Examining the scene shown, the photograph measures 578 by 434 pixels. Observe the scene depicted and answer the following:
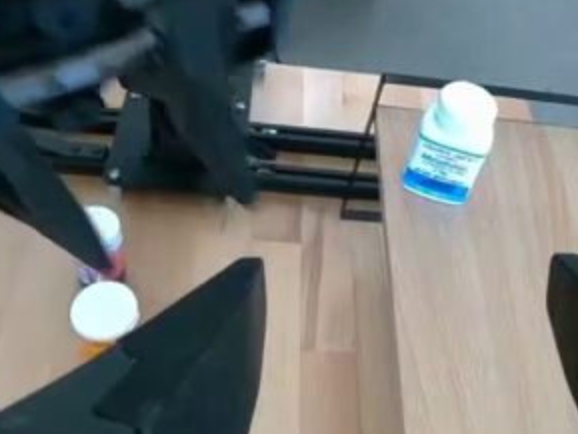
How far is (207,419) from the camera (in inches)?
2.99

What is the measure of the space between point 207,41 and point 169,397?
0.653 ft

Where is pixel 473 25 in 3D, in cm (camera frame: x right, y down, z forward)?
(58.1, -60.5, 194.8)

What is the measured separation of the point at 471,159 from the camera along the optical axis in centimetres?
42.4

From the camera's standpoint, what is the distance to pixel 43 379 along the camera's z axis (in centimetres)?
51.0

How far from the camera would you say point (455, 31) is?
191.4cm

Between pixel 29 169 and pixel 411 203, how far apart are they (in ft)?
0.982

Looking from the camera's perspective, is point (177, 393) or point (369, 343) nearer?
point (177, 393)

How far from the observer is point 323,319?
56.2cm

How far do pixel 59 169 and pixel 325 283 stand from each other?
270 mm

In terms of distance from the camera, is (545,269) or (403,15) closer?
(545,269)

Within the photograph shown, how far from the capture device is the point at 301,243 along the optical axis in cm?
60.9

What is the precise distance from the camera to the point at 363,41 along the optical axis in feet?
6.016

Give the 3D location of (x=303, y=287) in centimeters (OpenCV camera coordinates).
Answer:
(1.4, 6.1, 57.9)

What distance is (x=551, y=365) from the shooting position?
389 millimetres

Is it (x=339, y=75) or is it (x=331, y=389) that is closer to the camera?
(x=331, y=389)

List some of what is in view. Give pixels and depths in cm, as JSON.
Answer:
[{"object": "shelf", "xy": [505, 253], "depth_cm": 43.7}, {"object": "orange bottle", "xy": [103, 311], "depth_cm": 47.5}, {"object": "blue label", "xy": [455, 139], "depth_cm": 41.5}]

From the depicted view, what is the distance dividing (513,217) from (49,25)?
340mm
